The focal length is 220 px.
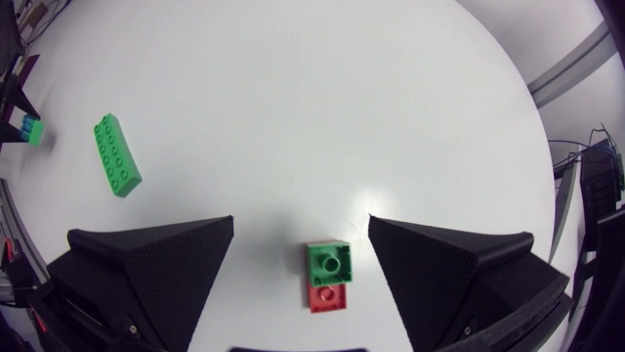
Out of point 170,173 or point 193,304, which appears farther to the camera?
point 170,173

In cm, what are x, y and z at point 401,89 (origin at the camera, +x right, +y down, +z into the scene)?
(11.6, -8.9, 23.5)

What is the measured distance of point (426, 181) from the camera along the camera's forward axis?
0.210m

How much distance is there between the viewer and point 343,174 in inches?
7.95

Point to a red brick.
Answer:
(329, 298)

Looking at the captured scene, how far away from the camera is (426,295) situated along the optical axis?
0.197 ft

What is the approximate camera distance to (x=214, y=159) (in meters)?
0.193

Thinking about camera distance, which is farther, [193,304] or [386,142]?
[386,142]

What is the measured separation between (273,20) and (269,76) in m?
0.099

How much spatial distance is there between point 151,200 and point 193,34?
0.696 feet

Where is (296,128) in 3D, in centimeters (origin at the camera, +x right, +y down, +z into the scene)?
(-0.7, -3.4, 20.9)

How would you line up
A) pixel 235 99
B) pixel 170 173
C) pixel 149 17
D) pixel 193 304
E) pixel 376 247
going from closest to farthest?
pixel 193 304
pixel 376 247
pixel 170 173
pixel 235 99
pixel 149 17

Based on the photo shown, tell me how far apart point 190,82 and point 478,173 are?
36.2 cm

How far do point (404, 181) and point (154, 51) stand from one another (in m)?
0.344

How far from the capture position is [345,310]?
17.0 cm

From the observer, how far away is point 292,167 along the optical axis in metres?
0.199

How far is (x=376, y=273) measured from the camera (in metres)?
0.182

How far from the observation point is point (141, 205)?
174 mm
